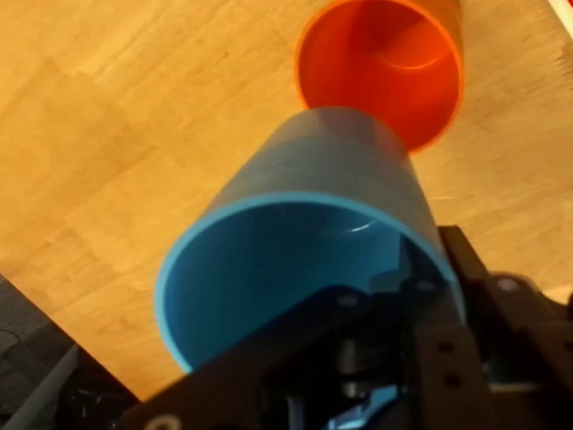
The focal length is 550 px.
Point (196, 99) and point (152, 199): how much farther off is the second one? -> about 78 mm
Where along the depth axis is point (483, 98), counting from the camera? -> about 312 mm
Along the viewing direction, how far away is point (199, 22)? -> about 355 mm
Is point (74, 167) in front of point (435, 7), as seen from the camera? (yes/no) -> no
